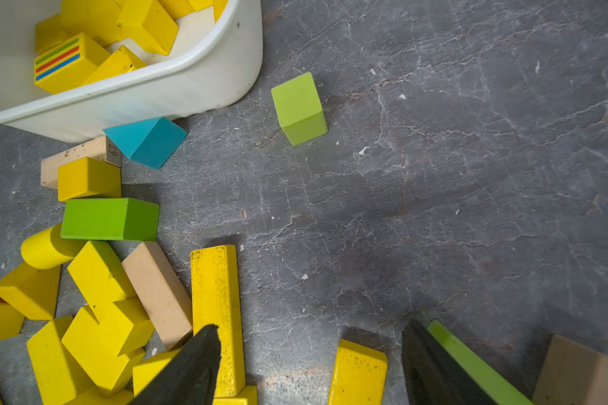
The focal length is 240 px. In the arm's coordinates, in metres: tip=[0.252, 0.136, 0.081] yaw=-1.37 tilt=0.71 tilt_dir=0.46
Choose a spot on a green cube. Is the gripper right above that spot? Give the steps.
Green cube: pixel (295, 96)
Going straight down, the gripper lands at: (332, 309)
Error right in the picture ≈ -0.019 m
Error up in the picture ≈ 0.131 m
Picture right, in the arm's axes = (cos(yaw), sin(yaw)) = (cos(-1.37), sin(-1.37)) = (0.199, -0.980)
Picture up, in the arm's axes = (-sin(yaw), cos(yaw)) = (0.980, 0.199)
Move = error right × picture right + error up × picture up = -0.019 × (0.199, -0.980) + 0.131 × (0.980, 0.199) = (0.125, 0.045) m
Target = tip + move = (0.252, 0.136) + (0.125, 0.045) = (0.377, 0.181) m
Length of the move = √(0.125² + 0.045²) = 0.133 m
Lined up (within 0.02 m)? 0.133 ≥ 0.02, so no
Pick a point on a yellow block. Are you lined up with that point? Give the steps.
Yellow block: pixel (213, 262)
Going straight down, the gripper lands at: (332, 309)
Error right in the picture ≈ -0.082 m
Error up in the picture ≈ 0.029 m
Picture right, in the arm's axes = (cos(yaw), sin(yaw)) = (cos(-1.37), sin(-1.37)) = (0.199, -0.980)
Picture up, in the arm's axes = (-sin(yaw), cos(yaw)) = (0.980, 0.199)
Move = error right × picture right + error up × picture up = -0.082 × (0.199, -0.980) + 0.029 × (0.980, 0.199) = (0.012, 0.086) m
Target = tip + move = (0.252, 0.136) + (0.012, 0.086) = (0.264, 0.222) m
Length of the move = √(0.012² + 0.086²) = 0.087 m
Lined up (within 0.02 m)? 0.087 ≥ 0.02, so no
